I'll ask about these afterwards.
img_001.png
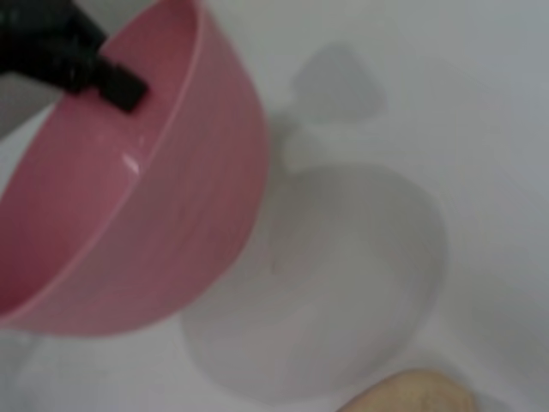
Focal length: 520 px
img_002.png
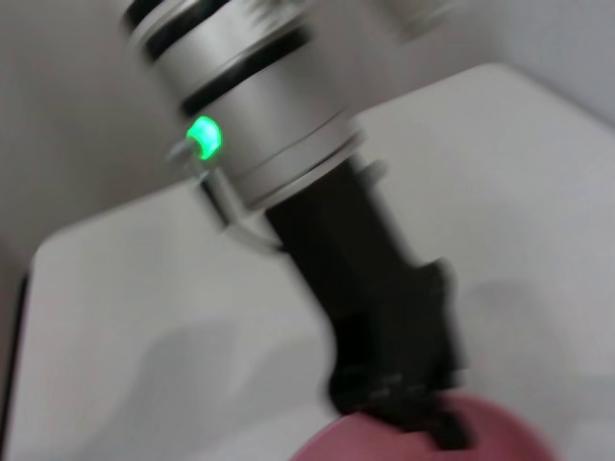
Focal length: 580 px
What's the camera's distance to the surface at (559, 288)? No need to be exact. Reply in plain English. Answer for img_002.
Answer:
459 mm or so.
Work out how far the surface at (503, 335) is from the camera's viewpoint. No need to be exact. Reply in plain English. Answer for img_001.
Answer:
Around 225 mm.
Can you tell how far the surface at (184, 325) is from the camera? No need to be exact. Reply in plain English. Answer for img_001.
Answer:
Roughly 315 mm.
